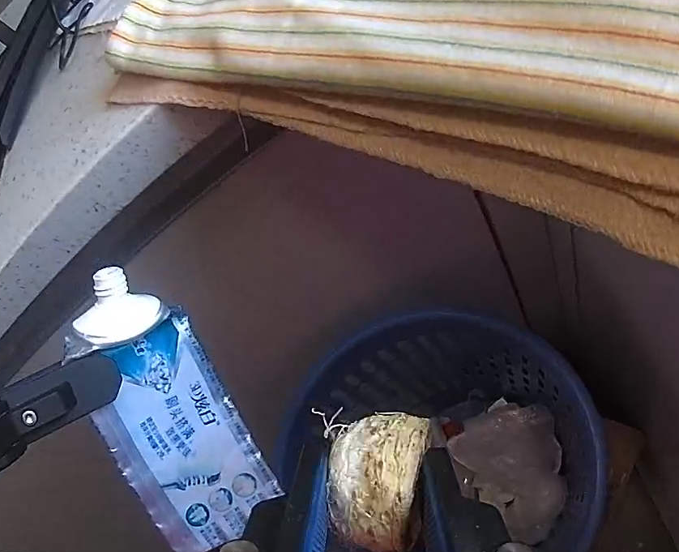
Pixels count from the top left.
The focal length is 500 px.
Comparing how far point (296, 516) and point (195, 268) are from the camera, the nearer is point (296, 516).
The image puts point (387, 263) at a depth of 394 mm.
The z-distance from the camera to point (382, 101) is 148 mm.
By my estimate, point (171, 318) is 176 mm from the camera.
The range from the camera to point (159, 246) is 283 mm.
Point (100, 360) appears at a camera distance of 155 mm.
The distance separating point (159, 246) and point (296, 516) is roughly 233 mm.
